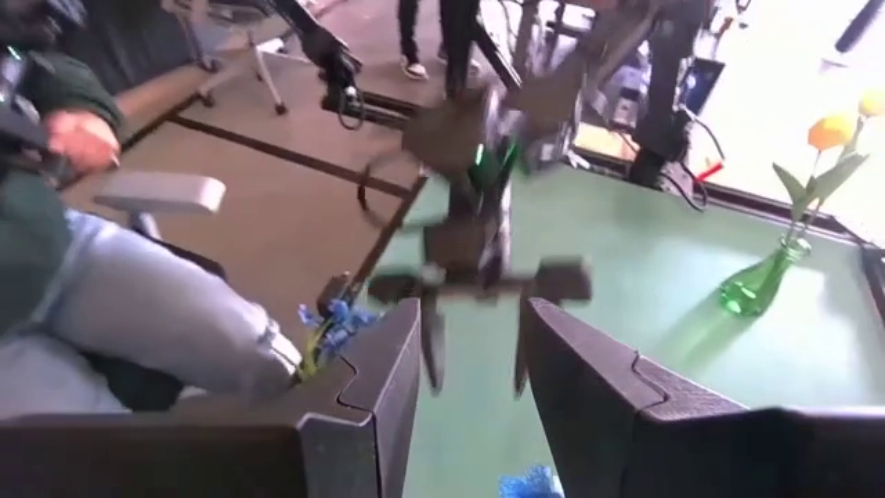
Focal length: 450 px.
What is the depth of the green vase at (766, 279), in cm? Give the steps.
Physical size ≈ 13.4 cm
Edges: (726, 309), (810, 248)
Size in the image = √((810 − 726)² + (309 − 248)²) = 104 px
Distance from the camera = focal length × physical size / size in the image = 450 × 13.4 / 104 = 58.0 cm
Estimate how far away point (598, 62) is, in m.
0.417
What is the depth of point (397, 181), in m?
2.134
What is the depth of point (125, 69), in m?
2.346
